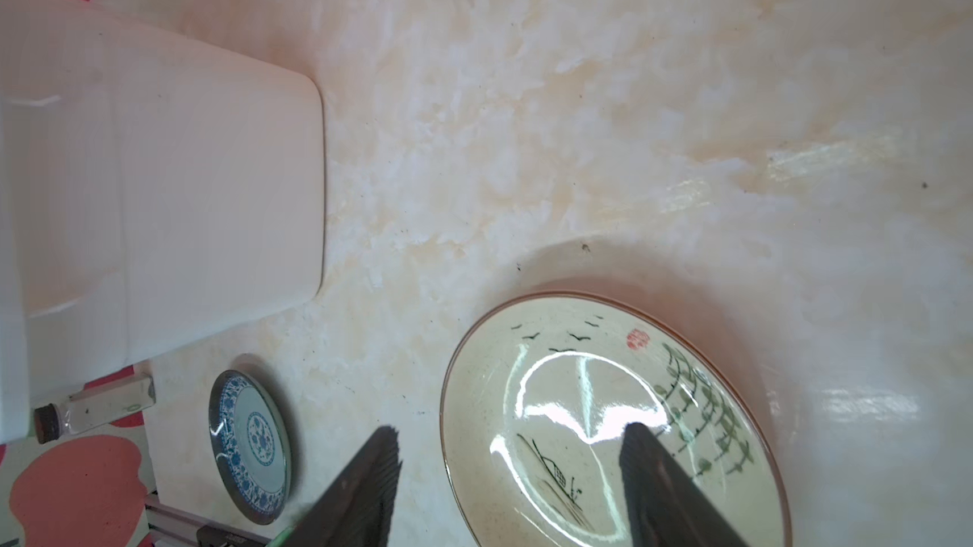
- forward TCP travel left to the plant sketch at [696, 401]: 7 cm
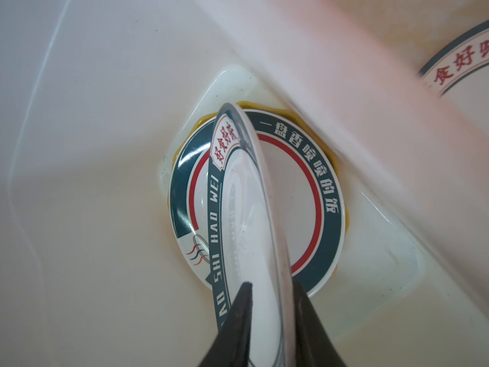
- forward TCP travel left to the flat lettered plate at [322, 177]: 9 cm
